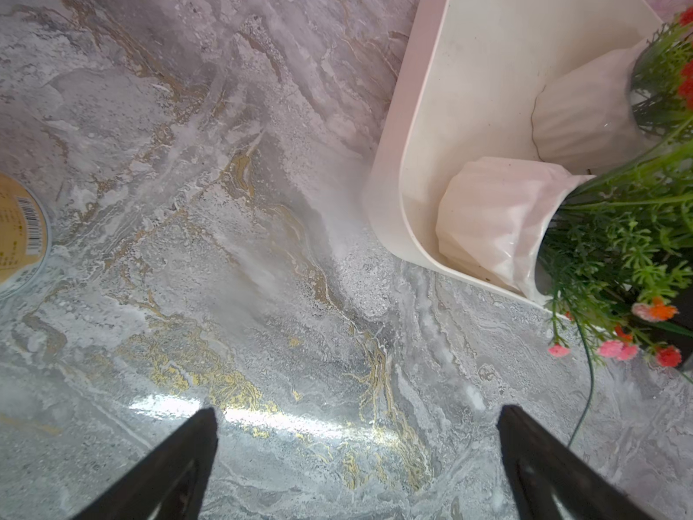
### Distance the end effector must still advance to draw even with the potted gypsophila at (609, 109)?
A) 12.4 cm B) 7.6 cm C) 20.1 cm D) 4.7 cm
C

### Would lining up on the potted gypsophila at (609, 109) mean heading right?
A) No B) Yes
B

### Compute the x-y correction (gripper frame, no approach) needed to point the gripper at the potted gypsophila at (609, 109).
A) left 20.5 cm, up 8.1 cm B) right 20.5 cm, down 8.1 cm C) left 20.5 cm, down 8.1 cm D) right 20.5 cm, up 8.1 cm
D

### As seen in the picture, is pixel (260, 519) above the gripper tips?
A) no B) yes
A

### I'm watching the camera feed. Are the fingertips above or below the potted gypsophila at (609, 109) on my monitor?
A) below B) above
A

